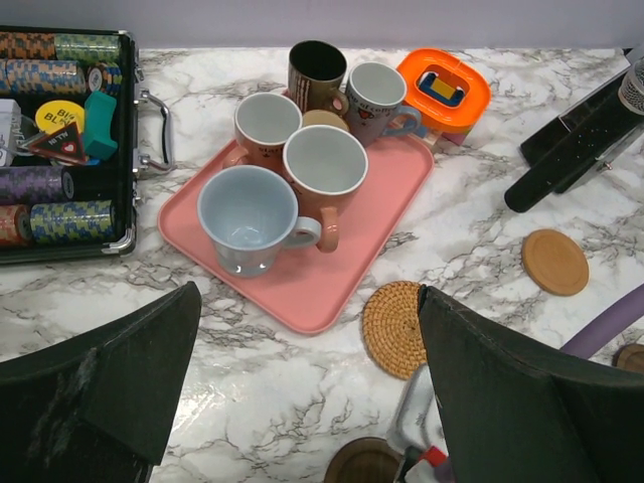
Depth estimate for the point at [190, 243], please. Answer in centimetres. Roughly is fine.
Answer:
about 42 centimetres
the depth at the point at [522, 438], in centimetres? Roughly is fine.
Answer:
about 7 centimetres
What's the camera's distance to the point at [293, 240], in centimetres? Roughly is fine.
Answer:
about 37 centimetres
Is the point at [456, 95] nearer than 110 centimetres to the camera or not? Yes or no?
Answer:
yes
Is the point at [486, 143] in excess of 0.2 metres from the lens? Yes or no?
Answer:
yes
